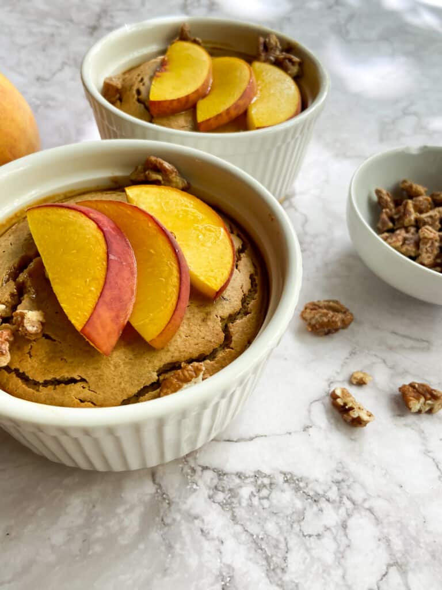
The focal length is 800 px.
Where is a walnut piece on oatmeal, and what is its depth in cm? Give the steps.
Pixel: (158, 174)
Edges: (135, 168), (190, 185)
Span in the image = √((190 − 135)² + (185 − 168)²) = 58 px
Actual span ≈ 2.0 cm
Distance from the camera = focal length × actual span / span in the image = 800 × 2.0 / 58 = 27.6 cm
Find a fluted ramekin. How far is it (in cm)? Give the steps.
Pixel: (233, 147)
Edges: (88, 52), (309, 137)
Span in the image = √((309 − 88)² + (137 − 52)²) = 237 px
Actual span ≈ 10.5 cm
Distance from the camera = focal length × actual span / span in the image = 800 × 10.5 / 237 = 35.4 cm
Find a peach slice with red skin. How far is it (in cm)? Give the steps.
Pixel: (87, 269)
Edges: (56, 203), (118, 339)
Span in the image = √((118 − 56)² + (339 − 203)²) = 149 px
Actual span ≈ 4.6 cm
Distance from the camera = focal length × actual span / span in the image = 800 × 4.6 / 149 = 24.7 cm
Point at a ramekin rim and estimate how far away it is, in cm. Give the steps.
Pixel: (197, 133)
Edges: (80, 68), (327, 93)
Span in the image = √((327 − 80)² + (93 − 68)²) = 248 px
Actual span ≈ 10.6 cm
Distance from the camera = focal length × actual span / span in the image = 800 × 10.6 / 248 = 34.2 cm
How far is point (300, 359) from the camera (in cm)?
31.2
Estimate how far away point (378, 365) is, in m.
0.313
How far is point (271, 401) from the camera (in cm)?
29.8
